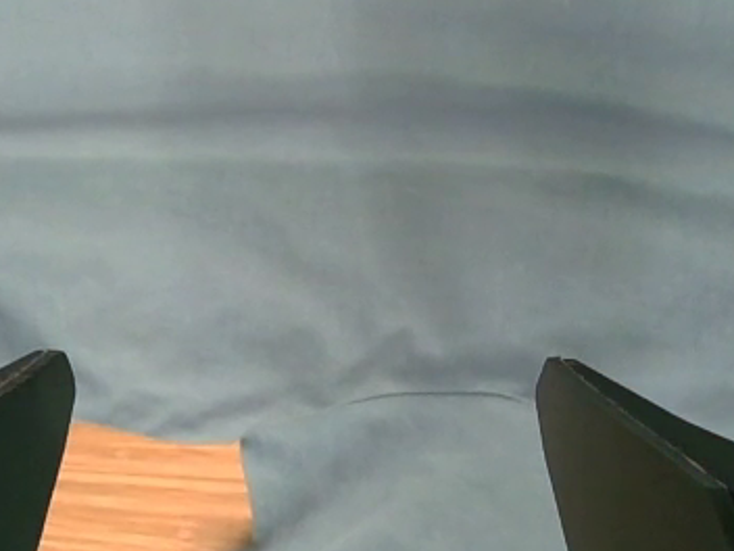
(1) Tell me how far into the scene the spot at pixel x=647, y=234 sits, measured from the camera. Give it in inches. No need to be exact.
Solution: 9 inches
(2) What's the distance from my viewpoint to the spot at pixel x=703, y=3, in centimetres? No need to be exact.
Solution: 22 centimetres
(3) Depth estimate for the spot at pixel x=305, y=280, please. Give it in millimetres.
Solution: 282 millimetres
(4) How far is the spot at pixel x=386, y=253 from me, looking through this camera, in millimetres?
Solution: 269 millimetres
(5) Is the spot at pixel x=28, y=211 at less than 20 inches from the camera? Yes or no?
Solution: Yes
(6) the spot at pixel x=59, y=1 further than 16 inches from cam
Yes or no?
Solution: No
